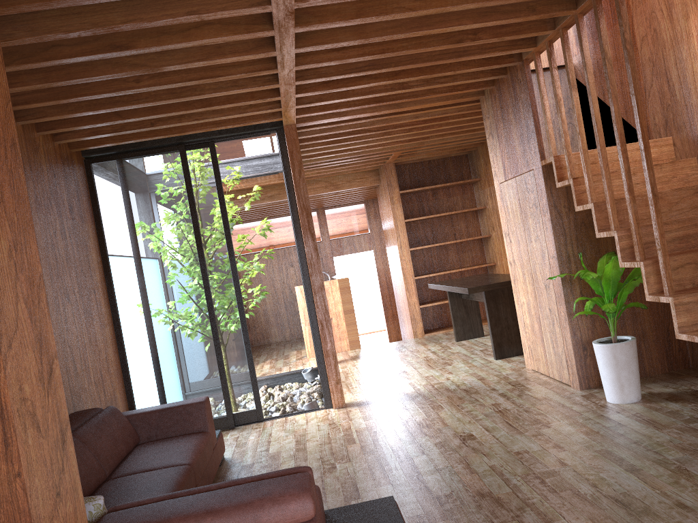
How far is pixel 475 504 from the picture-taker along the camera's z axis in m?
2.65

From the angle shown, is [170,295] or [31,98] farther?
[170,295]

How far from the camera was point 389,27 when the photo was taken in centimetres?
322

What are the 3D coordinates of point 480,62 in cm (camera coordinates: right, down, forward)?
(83, -139, 413)

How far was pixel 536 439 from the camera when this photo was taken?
10.9 feet

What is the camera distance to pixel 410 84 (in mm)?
4361

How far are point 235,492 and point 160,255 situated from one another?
332 cm

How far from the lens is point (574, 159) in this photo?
12.9 feet

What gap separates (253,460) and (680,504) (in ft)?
8.09

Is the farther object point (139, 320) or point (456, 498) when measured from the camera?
point (139, 320)

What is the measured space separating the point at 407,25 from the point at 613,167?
1716mm

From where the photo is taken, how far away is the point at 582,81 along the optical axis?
16.4 ft

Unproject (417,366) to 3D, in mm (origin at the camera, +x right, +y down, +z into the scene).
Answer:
(577, 1003, 5955)

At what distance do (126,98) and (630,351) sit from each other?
339 centimetres

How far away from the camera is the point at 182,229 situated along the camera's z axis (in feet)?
15.6

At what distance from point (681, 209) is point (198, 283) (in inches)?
135

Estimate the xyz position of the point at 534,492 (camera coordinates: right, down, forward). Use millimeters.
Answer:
(777, 1008, 2671)

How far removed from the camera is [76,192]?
4.36 metres

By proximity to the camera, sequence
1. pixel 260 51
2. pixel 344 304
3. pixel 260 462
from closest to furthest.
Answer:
pixel 260 51 < pixel 260 462 < pixel 344 304

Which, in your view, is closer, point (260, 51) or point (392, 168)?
point (260, 51)

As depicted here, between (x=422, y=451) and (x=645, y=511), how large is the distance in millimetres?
1352

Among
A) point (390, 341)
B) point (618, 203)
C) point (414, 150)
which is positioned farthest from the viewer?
point (390, 341)

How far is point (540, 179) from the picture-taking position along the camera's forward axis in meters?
4.17
